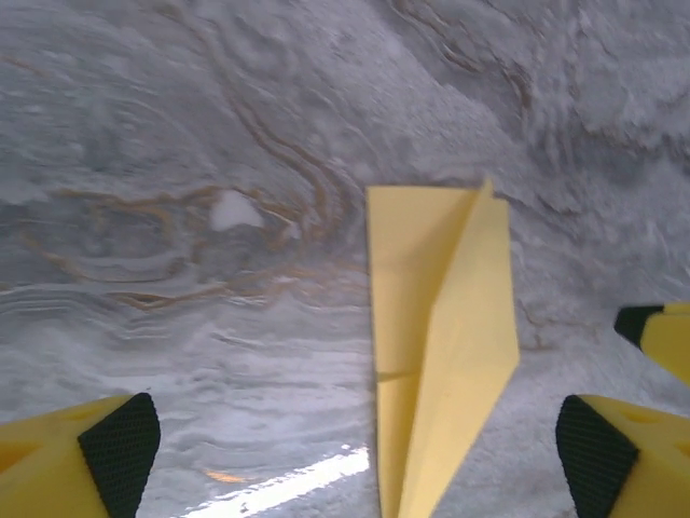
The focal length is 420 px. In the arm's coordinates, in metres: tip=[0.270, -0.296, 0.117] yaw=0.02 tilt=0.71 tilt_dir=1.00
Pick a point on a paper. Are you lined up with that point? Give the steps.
Paper: at (439, 242)
Going straight down, the gripper lands at: (254, 366)
Gap right in the picture ≈ 0.099 m
Gap up in the picture ≈ 0.062 m
Picture right, in the arm's axes = (cos(yaw), sin(yaw)) = (cos(0.02), sin(0.02)) = (1.000, 0.020)
Picture up, in the arm's axes = (-sin(yaw), cos(yaw)) = (-0.020, 1.000)
Move = gap right × picture right + gap up × picture up = 0.099 × (1.000, 0.020) + 0.062 × (-0.020, 1.000) = (0.098, 0.064) m
Goal = tip + move = (0.270, -0.296) + (0.098, 0.064) = (0.368, -0.232) m
Length of the move = √(0.098² + 0.064²) = 0.117 m
Lined up (within 0.02 m)? 0.117 ≥ 0.02, so no
